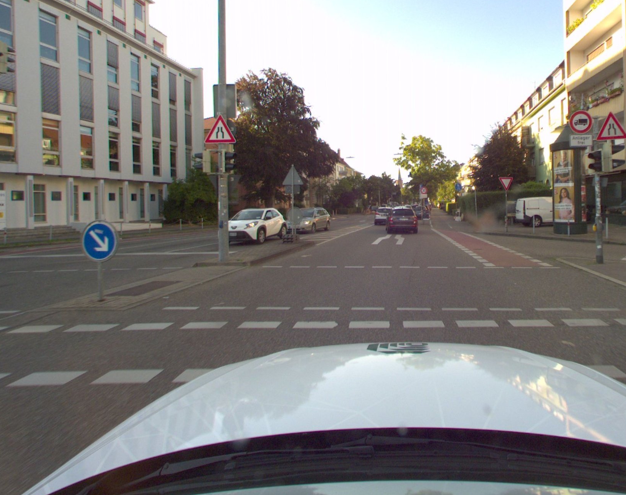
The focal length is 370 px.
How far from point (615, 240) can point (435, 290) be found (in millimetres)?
12046

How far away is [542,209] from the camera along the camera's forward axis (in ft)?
66.0

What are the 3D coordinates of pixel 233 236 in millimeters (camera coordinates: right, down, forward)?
(-2974, -478, 15996)

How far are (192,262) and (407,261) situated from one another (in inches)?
248

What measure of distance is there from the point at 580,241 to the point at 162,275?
1542 centimetres

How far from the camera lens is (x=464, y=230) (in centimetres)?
2318

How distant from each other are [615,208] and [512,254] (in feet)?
51.6

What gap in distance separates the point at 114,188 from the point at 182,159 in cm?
797

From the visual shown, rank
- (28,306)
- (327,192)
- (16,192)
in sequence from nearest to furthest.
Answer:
1. (28,306)
2. (16,192)
3. (327,192)

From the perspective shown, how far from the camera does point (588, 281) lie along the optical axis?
6.63 metres

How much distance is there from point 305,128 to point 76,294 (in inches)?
1417

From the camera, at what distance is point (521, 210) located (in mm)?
20848

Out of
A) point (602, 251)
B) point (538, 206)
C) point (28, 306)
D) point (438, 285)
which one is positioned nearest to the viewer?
point (438, 285)

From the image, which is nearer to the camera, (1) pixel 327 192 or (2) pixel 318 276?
(2) pixel 318 276

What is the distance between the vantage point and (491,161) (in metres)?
33.2

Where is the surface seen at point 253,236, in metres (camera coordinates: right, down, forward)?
(-2.22, -0.47, 16.01)

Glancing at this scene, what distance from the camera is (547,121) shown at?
28118 mm

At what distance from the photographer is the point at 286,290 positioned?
23.4 feet

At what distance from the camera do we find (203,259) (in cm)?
1260

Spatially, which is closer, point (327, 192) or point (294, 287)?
point (294, 287)

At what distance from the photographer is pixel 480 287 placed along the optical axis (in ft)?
22.0

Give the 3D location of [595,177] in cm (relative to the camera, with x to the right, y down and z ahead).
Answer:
(1763, -416, 1988)

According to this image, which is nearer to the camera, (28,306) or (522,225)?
(28,306)
